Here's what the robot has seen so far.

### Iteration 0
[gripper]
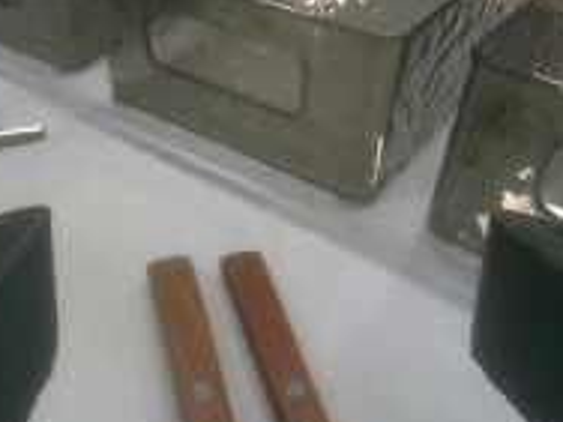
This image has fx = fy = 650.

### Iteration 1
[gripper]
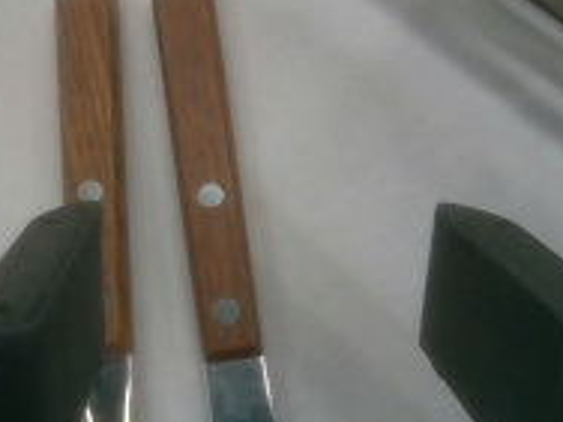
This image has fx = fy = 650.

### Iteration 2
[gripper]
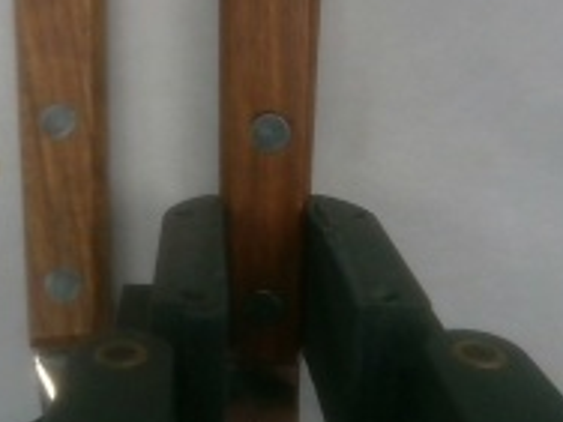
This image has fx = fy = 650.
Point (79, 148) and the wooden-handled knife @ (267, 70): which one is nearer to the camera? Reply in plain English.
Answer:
The wooden-handled knife @ (267, 70) is nearer the lens.
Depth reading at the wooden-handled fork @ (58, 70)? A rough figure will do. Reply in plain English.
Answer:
Depth: 4in.
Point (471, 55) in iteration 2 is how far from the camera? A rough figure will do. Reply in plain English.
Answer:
About 5in from the camera.
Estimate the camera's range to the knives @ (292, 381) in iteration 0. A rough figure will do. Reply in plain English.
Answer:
Somewhere near 8in.
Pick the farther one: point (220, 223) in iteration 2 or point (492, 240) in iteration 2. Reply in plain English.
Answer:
It's point (492, 240) in iteration 2.
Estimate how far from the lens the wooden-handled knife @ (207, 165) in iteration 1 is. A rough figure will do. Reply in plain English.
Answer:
Somewhere near 6in.
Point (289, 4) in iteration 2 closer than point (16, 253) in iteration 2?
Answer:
Yes.
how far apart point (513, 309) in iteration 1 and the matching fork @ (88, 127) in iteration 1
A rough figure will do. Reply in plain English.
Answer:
About 4in, straight-line.
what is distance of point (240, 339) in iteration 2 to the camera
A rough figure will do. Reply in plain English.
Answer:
Depth: 3in.
